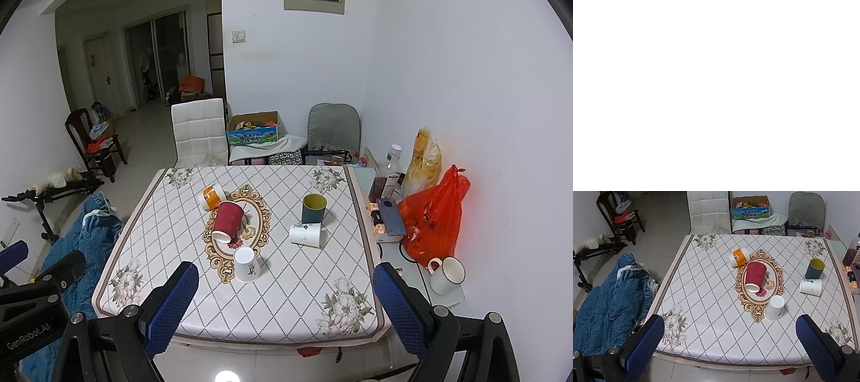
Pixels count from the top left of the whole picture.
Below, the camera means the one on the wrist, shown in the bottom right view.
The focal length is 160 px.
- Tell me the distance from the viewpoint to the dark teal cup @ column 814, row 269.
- 61.3 cm
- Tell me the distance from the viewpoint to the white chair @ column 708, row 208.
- 152.4 cm
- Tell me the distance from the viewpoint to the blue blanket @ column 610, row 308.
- 92.0 cm
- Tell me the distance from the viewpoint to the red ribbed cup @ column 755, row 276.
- 65.6 cm
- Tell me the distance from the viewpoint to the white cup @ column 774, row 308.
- 53.0 cm
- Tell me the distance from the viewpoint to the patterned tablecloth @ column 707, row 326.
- 58.3 cm
